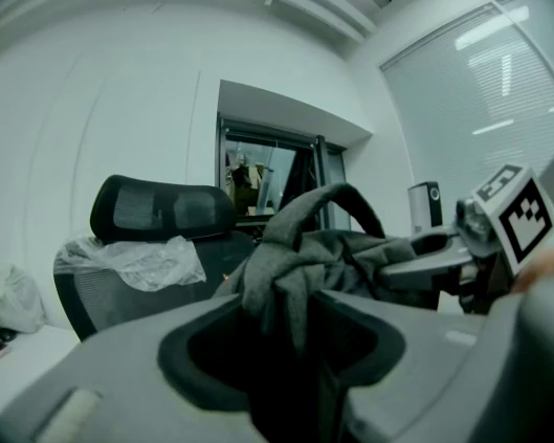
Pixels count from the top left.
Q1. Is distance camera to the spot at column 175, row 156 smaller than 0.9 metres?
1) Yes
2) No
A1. 1)

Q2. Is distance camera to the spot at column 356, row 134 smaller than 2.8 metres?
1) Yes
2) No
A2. 1)

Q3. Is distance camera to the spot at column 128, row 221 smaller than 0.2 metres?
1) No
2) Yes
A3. 1)

